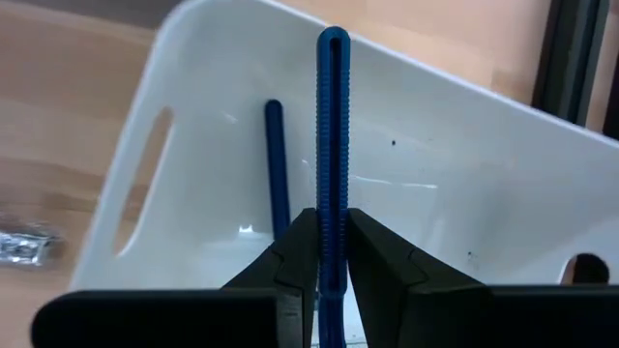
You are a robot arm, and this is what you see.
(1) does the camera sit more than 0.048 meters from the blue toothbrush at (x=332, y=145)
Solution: yes
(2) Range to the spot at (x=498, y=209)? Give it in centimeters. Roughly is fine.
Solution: 20
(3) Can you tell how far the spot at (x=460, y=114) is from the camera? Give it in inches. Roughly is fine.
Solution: 8
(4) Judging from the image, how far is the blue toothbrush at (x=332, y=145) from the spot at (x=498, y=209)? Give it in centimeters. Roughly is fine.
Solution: 16
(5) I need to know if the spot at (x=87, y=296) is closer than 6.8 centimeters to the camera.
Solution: yes
